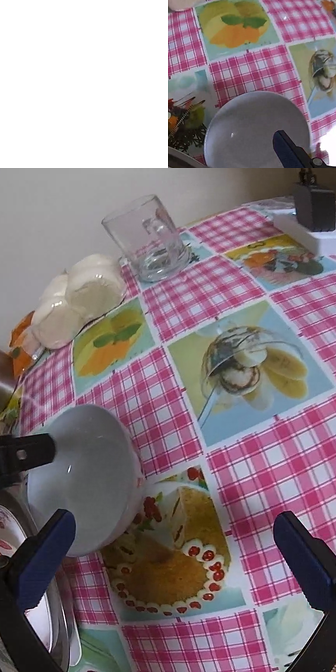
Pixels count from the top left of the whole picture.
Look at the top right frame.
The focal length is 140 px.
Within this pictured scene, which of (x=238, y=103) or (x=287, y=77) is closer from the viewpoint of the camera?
(x=238, y=103)

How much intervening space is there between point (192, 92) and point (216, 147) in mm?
89

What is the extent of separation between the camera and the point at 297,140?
15.4 centimetres

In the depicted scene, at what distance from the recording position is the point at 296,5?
0.782 ft

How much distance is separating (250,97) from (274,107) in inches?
1.25

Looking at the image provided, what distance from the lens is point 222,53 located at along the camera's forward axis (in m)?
0.204

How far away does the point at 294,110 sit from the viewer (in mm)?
151

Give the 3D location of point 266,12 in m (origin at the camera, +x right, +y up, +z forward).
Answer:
(0.032, 0.120, 0.226)

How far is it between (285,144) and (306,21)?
0.716 ft

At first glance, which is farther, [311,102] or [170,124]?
[311,102]

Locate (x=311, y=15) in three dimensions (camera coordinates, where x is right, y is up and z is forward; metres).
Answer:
(0.122, 0.127, 0.238)

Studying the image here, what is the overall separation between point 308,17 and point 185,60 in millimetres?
228

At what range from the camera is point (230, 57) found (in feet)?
0.669

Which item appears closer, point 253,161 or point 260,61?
point 253,161

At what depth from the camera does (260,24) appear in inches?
8.63

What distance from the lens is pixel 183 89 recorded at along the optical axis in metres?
0.188

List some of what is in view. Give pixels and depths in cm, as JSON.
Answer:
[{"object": "white bowl", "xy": [255, 145], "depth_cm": 16.9}, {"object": "checked tablecloth", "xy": [172, 42], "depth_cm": 19.8}]

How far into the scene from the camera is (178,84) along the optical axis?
7.43 inches
